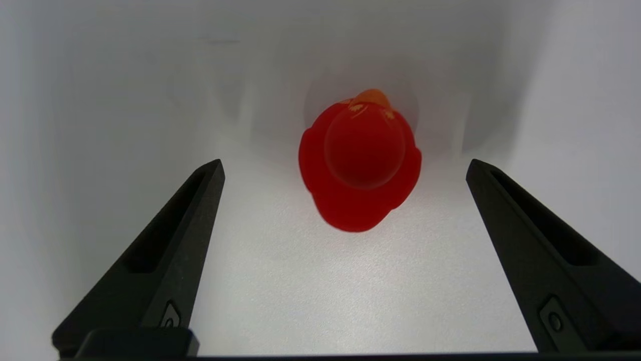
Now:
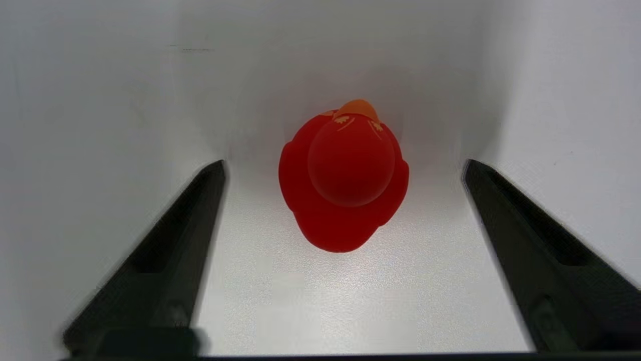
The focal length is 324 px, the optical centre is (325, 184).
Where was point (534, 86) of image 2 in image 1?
[552, 75]
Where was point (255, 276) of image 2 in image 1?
[276, 252]
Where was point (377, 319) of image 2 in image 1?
[389, 298]
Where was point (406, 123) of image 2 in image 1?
[421, 112]
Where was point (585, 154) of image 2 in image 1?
[605, 145]
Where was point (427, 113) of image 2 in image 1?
[442, 102]
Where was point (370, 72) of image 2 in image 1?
[388, 62]
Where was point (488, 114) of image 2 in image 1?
[503, 103]
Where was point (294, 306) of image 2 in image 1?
[311, 282]
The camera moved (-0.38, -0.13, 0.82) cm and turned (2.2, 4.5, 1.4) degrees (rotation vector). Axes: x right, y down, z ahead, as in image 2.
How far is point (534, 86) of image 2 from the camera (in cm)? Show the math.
Same point in image 1: (552, 75)
Lens distortion: small
Without the rotation = (552, 75) rotated by (-2.2, -4.5, -1.4) degrees = (511, 89)
Shift in x = 511 - 534 = -23 px
Pixels from centre = 511 - 325 = 186 px
Depth = (focal length * move right - pixels from centre * move ahead) / shift = (324 * (-0.38) - 186 * 0.82) / (-23) = (-123.12 - 152.52) / (-23) = -275.64 / (-23) = 12.0 cm
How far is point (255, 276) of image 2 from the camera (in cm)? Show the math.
Same point in image 1: (276, 252)
Lens distortion: small
Without the rotation = (276, 252) rotated by (-2.2, -4.5, -1.4) degrees = (251, 268)
Shift in y = 268 - 276 = -8 px, too small to triangulate
Depth by eye ~ 14.1 cm
